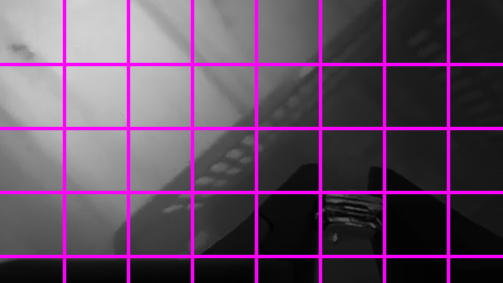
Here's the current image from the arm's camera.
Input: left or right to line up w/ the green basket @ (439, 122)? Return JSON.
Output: {"value": "right"}
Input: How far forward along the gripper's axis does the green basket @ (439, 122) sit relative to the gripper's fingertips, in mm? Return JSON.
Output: {"value_mm": 80}
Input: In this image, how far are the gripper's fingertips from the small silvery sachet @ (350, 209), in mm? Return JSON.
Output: {"value_mm": 24}
